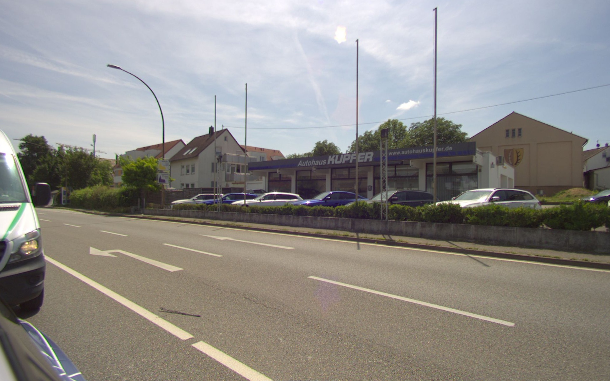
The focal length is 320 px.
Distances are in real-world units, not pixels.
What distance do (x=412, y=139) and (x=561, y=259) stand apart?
40988 mm

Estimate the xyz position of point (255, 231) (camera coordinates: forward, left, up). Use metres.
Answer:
(12.91, 1.81, -1.68)

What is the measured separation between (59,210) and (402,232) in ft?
160

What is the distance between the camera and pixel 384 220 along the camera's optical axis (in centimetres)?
1083

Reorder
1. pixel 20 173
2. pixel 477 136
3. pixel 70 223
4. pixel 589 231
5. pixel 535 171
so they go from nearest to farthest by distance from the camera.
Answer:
pixel 20 173
pixel 589 231
pixel 70 223
pixel 535 171
pixel 477 136

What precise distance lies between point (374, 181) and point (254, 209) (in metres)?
12.0

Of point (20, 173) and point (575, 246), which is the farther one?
point (575, 246)

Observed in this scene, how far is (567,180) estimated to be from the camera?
4279cm

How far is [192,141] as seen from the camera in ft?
189

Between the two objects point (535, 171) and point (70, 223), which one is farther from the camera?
point (535, 171)

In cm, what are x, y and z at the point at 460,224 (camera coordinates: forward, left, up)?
(894, -453, -96)

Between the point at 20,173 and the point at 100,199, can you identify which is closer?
the point at 20,173

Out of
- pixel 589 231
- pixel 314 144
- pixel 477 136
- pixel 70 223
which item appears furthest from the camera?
pixel 314 144

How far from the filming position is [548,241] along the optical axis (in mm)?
7558

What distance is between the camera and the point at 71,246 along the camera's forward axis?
9.61 meters

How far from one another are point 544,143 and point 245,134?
151ft

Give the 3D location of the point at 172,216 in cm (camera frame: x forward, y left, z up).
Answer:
(2078, 839, -172)

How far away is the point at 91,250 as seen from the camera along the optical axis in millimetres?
8674

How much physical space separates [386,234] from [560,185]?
46.2 m

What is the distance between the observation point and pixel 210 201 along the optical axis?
862 inches

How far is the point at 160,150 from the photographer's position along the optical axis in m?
69.3

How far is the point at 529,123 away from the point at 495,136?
4.34m

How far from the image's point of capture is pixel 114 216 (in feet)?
77.6
